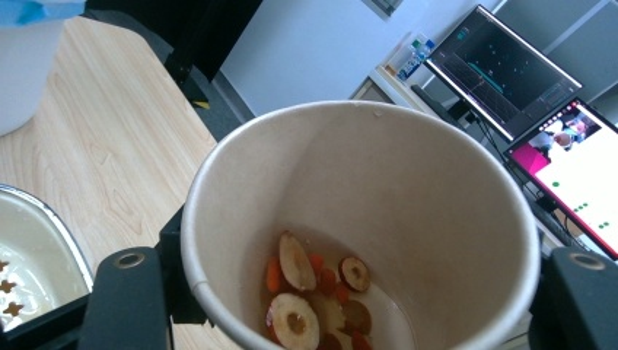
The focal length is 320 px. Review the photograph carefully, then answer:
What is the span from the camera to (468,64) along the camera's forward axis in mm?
1557

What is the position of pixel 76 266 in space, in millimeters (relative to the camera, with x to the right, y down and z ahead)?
(-117, 46, 159)

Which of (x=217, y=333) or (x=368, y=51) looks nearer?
(x=217, y=333)

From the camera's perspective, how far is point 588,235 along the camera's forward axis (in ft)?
4.393

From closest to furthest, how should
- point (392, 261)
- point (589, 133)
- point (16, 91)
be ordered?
1. point (392, 261)
2. point (16, 91)
3. point (589, 133)

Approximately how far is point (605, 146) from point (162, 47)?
6.928 ft

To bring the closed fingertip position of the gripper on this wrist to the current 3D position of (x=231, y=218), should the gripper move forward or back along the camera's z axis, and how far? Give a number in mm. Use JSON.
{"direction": "back", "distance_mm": 22}

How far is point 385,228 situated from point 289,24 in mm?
1639

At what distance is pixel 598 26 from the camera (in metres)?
1.492

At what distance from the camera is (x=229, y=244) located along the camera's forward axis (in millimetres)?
89

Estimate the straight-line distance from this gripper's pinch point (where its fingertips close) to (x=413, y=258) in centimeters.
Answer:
4.0

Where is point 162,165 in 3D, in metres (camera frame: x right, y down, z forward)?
(-0.191, -0.012, 0.414)

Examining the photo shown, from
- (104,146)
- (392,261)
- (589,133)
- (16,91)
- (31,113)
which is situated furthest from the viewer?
(589,133)

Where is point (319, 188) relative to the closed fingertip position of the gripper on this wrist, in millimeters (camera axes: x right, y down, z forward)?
(-4, -1, 15)

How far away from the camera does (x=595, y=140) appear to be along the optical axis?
129.3 centimetres

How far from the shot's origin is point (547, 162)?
54.73 inches

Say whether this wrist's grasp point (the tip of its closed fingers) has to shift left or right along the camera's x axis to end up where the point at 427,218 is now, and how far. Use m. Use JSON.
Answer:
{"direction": "right", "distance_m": 0.031}

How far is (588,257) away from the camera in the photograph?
63mm

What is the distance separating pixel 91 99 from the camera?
1.356 ft

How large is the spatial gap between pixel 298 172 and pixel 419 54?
1.483m

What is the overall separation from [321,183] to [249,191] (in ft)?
0.121

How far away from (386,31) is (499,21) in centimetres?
58.8

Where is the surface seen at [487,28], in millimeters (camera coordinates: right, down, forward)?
(852, -695, 1492)

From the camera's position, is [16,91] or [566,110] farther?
[566,110]

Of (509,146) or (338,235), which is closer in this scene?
(338,235)

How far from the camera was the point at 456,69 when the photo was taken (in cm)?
158.7

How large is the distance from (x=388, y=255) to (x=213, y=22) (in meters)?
1.627
